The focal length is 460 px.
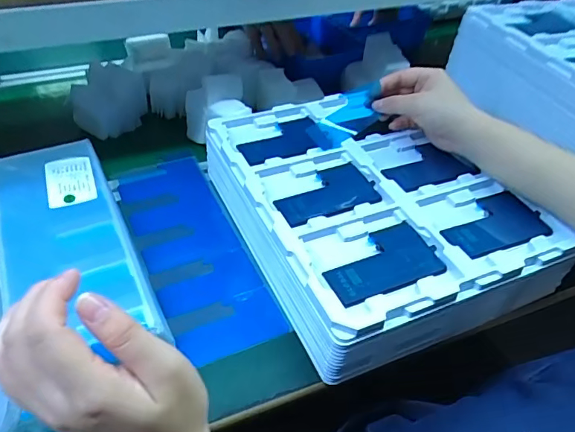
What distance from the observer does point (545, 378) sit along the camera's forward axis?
10.64 inches

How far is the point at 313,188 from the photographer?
0.501 meters

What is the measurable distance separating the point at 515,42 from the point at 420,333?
1.252 ft

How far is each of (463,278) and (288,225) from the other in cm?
16.0

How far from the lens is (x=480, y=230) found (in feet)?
1.526

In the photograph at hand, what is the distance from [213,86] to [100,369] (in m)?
0.457

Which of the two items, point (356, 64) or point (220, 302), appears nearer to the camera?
point (220, 302)

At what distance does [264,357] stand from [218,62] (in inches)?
19.36

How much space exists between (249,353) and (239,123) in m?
0.277

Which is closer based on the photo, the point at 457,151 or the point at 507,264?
the point at 507,264

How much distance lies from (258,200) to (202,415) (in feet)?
0.796

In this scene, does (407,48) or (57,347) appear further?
(407,48)

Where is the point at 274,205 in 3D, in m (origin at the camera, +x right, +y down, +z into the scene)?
(-0.013, -0.011, 0.468)

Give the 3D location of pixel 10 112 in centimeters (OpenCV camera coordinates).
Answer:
(-45.7, -17.1, 73.1)

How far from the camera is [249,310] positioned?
1.513 ft

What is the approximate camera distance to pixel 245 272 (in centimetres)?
50.1

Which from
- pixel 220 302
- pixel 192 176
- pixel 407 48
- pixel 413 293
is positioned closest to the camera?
pixel 413 293

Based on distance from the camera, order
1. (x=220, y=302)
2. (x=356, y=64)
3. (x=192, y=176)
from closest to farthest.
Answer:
(x=220, y=302)
(x=192, y=176)
(x=356, y=64)

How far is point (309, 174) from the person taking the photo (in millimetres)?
504

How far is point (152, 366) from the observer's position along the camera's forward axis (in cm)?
23.3

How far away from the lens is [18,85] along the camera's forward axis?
2.420 ft

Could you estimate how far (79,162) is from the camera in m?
0.532

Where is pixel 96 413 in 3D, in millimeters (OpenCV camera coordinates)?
(-93, 96, 218)
